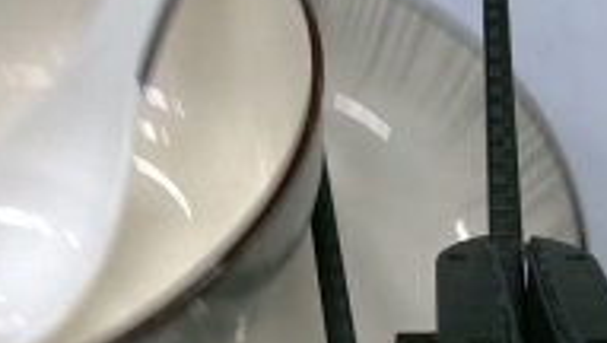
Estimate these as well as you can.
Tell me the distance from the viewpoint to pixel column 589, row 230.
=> Approximately 17.3 cm
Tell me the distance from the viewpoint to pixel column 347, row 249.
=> Approximately 17.0 cm
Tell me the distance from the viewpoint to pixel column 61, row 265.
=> Approximately 14.5 cm
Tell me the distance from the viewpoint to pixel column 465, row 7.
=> Approximately 22.4 cm
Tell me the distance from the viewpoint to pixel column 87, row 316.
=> Approximately 14.3 cm
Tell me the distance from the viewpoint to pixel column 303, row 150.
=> Approximately 10.6 cm
